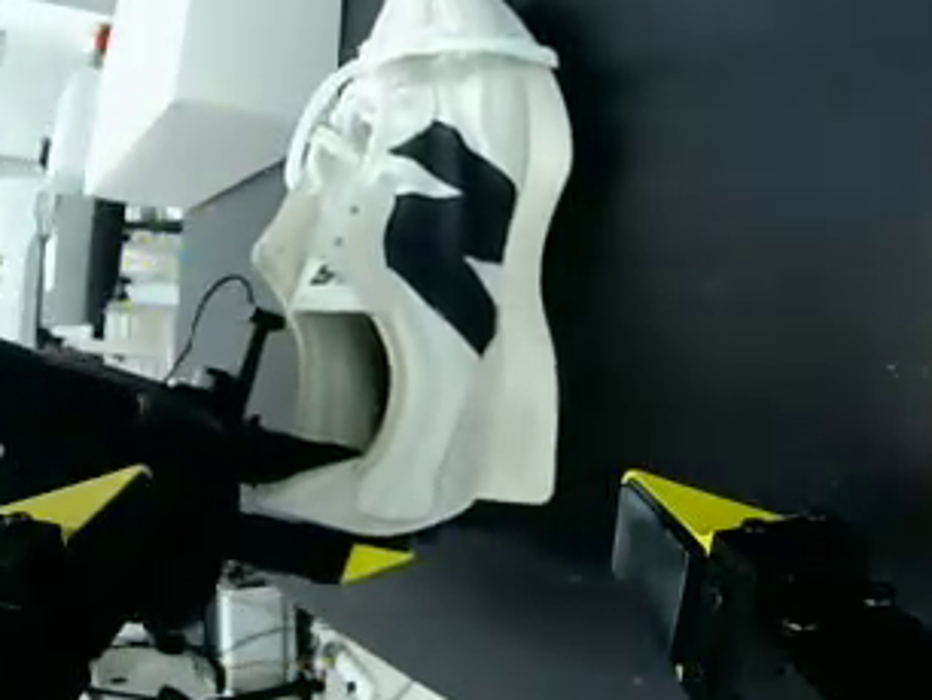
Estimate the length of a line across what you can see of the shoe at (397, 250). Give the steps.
Physical size: about 12.6 cm
Endpoints: (257, 243), (540, 258)
Size in pixels = sqrt((540 - 257)^2 + (258 - 243)^2) = 283 px
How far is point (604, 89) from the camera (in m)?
0.307
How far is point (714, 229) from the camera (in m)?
0.252
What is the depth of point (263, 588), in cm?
174.0
